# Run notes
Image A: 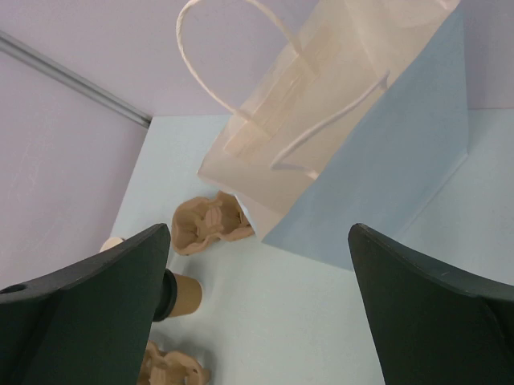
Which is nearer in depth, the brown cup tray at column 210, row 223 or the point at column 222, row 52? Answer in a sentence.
From the camera's viewpoint, the closer of the brown cup tray at column 210, row 223 and the point at column 222, row 52 is the point at column 222, row 52.
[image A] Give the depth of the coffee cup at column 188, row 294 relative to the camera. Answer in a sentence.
The coffee cup at column 188, row 294 appears at a camera distance of 55.0 cm.
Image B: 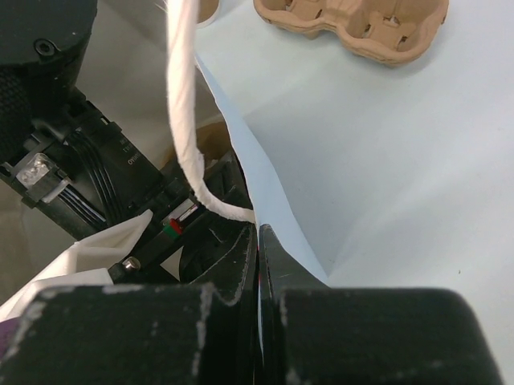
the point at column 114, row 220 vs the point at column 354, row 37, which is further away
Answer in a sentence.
Comparing the point at column 354, row 37 and the point at column 114, row 220, the more distant object is the point at column 354, row 37.
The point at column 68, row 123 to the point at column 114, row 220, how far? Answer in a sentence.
Measured in 3D, the distance from the point at column 68, row 123 to the point at column 114, row 220 is 5.0 cm.
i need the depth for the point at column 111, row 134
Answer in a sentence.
Along the camera's viewing axis, the point at column 111, row 134 is 15.7 cm out.
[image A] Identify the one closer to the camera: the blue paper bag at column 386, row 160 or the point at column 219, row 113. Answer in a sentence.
The blue paper bag at column 386, row 160 and the point at column 219, row 113 differ in depth, and the closer of them is the blue paper bag at column 386, row 160.
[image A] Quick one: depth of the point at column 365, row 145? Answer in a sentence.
The camera sees the point at column 365, row 145 at a depth of 23.8 cm.
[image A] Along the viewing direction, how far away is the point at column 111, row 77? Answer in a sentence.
The camera sees the point at column 111, row 77 at a depth of 69.9 cm.
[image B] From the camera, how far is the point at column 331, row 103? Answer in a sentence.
From the lens, the point at column 331, row 103 is about 38.5 cm away.
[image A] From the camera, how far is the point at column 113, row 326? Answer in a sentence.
The distance between the lens and the point at column 113, row 326 is 9.5 cm.
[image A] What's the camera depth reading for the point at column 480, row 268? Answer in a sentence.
The point at column 480, row 268 sits 36.9 cm from the camera.
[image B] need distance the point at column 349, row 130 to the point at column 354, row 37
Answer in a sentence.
In the real scene, the point at column 349, row 130 and the point at column 354, row 37 are separated by 11.2 cm, point to point.
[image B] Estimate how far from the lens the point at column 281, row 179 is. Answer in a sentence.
The depth of the point at column 281, row 179 is 38.0 cm.
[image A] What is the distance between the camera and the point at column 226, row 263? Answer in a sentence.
The point at column 226, row 263 is at a depth of 58.2 cm.
